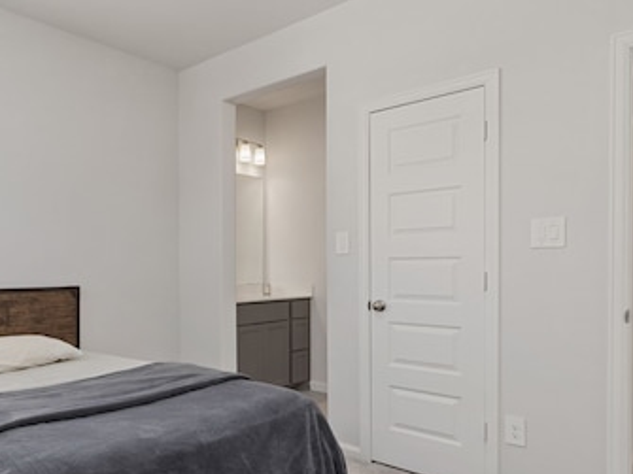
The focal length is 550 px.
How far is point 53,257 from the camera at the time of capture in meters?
3.30

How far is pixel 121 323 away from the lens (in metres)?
3.73

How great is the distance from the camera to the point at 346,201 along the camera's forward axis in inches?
133

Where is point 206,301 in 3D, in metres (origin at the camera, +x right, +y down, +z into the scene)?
(-0.83, 0.48, 4.00)

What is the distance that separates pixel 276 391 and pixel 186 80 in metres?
2.95

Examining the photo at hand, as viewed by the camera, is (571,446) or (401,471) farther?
(401,471)

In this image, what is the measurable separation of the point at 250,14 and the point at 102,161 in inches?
53.7

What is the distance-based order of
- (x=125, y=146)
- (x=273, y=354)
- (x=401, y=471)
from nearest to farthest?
(x=401, y=471)
(x=125, y=146)
(x=273, y=354)

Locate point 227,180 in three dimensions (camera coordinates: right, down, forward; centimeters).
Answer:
(-67, -41, 404)

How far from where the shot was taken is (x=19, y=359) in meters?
2.46

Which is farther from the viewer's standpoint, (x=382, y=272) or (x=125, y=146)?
(x=125, y=146)

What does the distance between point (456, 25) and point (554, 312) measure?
149cm

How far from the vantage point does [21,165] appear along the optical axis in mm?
3144

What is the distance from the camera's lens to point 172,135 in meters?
4.25

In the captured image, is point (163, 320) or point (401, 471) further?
point (163, 320)

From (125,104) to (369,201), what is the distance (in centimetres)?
193

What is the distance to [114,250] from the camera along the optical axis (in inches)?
146

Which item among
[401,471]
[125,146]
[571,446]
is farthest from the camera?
[125,146]

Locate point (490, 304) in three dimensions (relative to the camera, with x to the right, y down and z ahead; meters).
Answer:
(0.81, 0.34, 2.83)

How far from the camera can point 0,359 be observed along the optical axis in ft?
7.83

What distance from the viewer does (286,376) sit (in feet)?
15.4

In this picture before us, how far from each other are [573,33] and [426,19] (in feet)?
2.37

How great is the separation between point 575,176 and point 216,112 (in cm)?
241
